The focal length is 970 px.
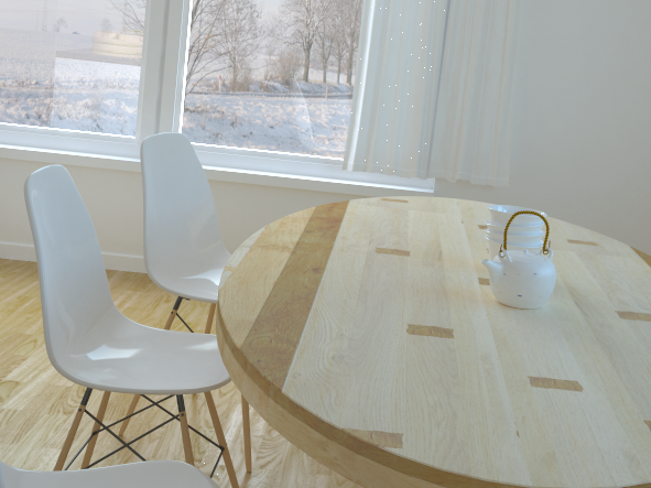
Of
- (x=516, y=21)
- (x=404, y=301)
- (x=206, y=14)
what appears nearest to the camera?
(x=404, y=301)

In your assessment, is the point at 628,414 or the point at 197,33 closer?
the point at 628,414

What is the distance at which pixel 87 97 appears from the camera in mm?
4816

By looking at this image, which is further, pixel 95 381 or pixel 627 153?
pixel 627 153

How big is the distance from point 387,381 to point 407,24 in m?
3.02

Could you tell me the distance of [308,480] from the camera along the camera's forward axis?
291 cm

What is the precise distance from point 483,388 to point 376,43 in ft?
9.98

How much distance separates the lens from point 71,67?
4791 mm

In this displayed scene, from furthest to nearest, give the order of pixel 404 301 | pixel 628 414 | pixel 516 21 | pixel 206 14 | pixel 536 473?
pixel 206 14 > pixel 516 21 > pixel 404 301 > pixel 628 414 > pixel 536 473

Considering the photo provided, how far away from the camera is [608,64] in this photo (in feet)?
14.7

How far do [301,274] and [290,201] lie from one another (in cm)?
250

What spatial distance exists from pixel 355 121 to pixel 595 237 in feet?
5.98

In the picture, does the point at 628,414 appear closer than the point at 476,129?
Yes

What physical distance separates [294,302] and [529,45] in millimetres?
2834

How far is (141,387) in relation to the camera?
2.25 m

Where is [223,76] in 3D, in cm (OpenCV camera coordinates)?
(-50, -81, 474)

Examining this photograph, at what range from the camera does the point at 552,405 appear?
161 centimetres

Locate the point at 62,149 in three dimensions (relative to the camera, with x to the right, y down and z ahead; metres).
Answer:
(-1.27, -0.47, 4.85)

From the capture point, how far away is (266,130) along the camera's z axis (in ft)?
15.7

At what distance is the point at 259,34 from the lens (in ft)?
15.3

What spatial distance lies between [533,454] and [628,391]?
361mm

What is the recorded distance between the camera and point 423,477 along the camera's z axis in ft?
4.51

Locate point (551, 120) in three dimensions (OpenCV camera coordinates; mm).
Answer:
(1074, -581, 4550)
